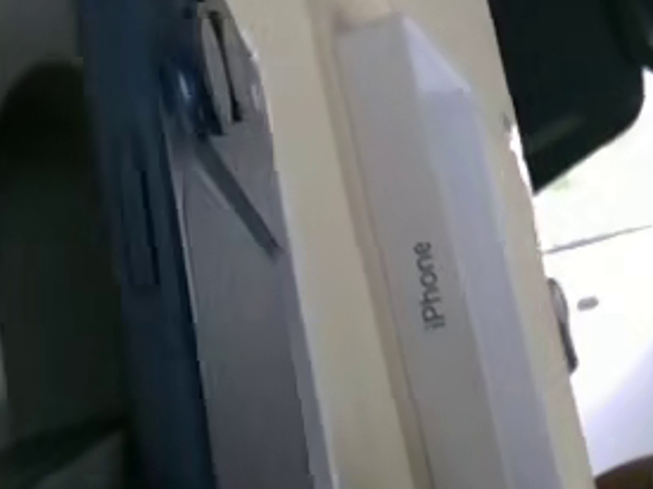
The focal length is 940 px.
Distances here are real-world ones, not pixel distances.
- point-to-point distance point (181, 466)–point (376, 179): 236 mm
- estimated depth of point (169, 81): 113 mm
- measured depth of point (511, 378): 372 mm
